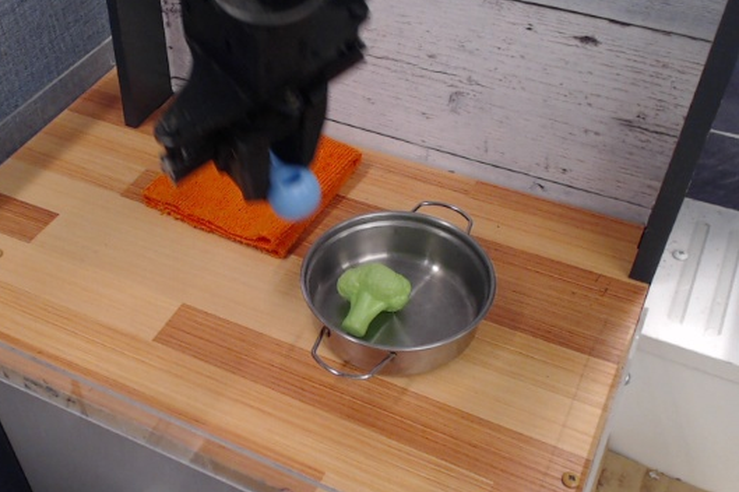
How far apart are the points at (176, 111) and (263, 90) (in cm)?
3.3
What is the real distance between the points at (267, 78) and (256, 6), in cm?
3.7
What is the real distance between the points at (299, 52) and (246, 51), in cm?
2.4
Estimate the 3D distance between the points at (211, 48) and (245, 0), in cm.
4.5
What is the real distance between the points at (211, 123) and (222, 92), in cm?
1.4
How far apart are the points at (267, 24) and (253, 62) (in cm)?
2.3
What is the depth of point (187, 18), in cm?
32.2
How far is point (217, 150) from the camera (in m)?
0.335
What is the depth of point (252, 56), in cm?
29.9
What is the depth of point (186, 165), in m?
0.327
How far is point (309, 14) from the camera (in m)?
0.301
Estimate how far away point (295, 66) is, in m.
0.319
